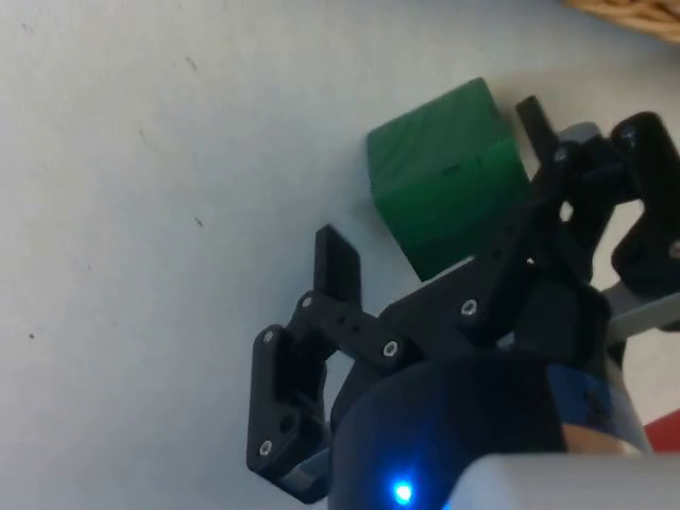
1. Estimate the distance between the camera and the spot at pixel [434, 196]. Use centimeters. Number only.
21.3
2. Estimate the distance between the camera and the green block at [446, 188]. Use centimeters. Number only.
21.1
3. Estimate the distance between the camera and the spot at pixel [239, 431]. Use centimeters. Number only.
37.2
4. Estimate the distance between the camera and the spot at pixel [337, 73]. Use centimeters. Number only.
24.0
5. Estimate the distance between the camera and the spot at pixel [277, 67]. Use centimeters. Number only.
23.8
